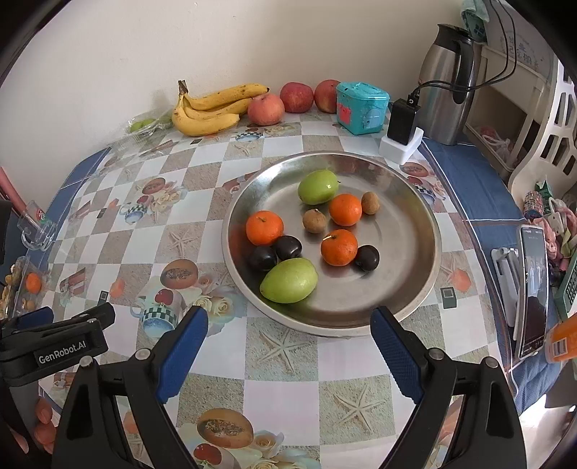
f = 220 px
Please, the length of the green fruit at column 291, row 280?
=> approximately 2.0 inches
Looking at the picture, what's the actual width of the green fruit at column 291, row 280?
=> approximately 1.4 inches
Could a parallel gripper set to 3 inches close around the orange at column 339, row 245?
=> yes
